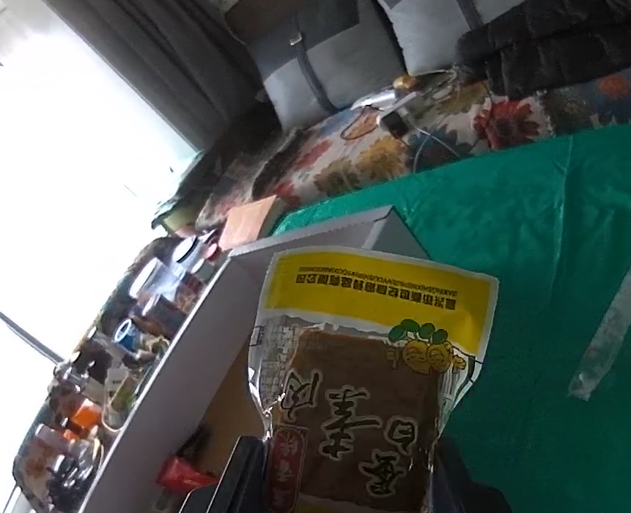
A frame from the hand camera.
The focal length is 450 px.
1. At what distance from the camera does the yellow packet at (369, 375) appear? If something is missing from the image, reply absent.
~103 millimetres.
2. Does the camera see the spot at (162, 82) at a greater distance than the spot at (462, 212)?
Yes.
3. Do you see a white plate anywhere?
No.
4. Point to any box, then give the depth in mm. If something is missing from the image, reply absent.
(201, 360), 594 millimetres
